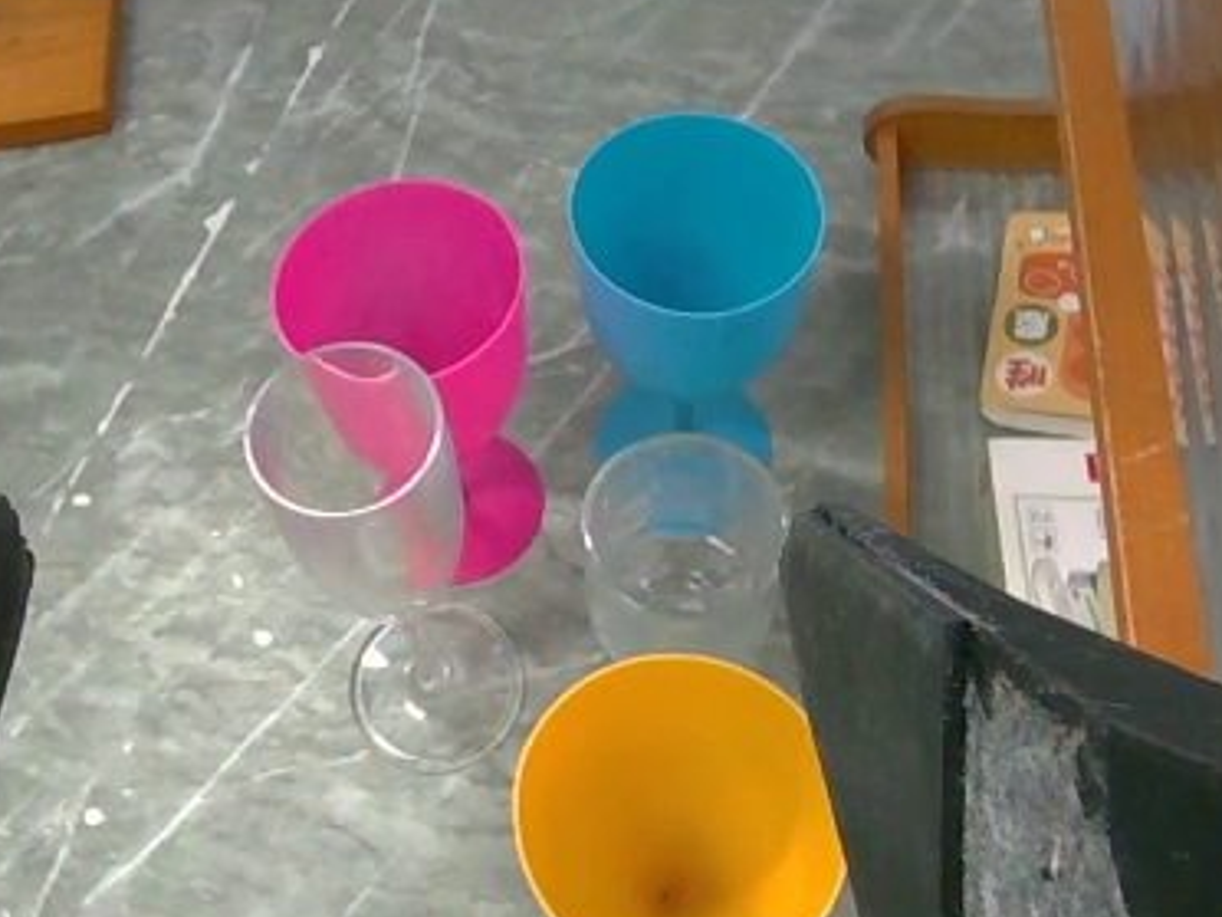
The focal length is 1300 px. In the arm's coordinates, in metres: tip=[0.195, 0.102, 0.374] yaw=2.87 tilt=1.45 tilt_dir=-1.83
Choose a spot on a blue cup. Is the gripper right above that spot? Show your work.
Blue cup: at (701, 215)
Where the gripper would land: (544, 882)
Offset right in the picture ≈ 0.064 m
Offset up in the picture ≈ 0.234 m
Picture right, in the arm's axes = (cos(yaw), sin(yaw)) = (cos(2.87), sin(2.87)) = (-0.963, 0.268)
Picture up, in the arm's axes = (-sin(yaw), cos(yaw)) = (-0.268, -0.963)
Move = offset right × picture right + offset up × picture up = 0.064 × (-0.963, 0.268) + 0.234 × (-0.268, -0.963) = (-0.124, -0.208) m
Goal = tip + move = (0.195, 0.102) + (-0.124, -0.208) = (0.071, -0.106) m
Length of the move = √((-0.124)² + (-0.208)²) = 0.242 m
Lined up (within 0.02 m)? 0.242 ≥ 0.02, so no
